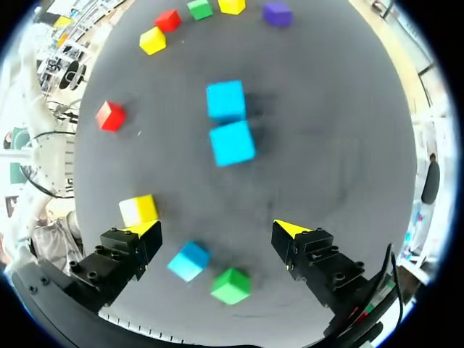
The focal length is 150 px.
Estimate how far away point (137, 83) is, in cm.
17.6
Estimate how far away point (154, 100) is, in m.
0.17
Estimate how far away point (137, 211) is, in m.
0.14
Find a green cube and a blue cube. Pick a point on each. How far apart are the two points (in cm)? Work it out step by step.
Green cube: at (233, 286), depth ≈ 12.1 cm
Blue cube: at (233, 144), depth ≈ 12.2 cm
Difference in the image plane ≈ 13.8 cm
Depth difference = 12.2 - 12.1 = 0.1 cm
Total distance = √(difference in the image plane² + depth difference²) = √(13.8² + 0.1²) = 13.8 cm
